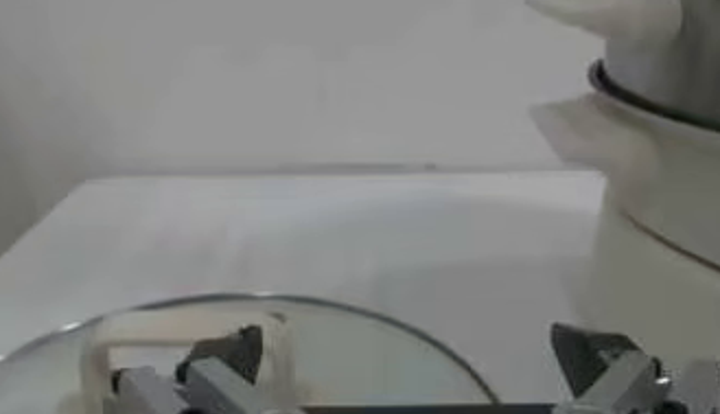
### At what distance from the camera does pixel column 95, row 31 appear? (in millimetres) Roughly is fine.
647

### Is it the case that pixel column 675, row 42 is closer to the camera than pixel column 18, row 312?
Yes

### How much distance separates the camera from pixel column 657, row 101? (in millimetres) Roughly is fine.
300

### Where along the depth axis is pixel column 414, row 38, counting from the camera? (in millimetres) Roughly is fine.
643

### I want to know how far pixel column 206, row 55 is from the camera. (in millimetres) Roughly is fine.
653

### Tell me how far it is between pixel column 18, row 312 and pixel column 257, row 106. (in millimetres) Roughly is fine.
295

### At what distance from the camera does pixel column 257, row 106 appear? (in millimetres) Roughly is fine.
670

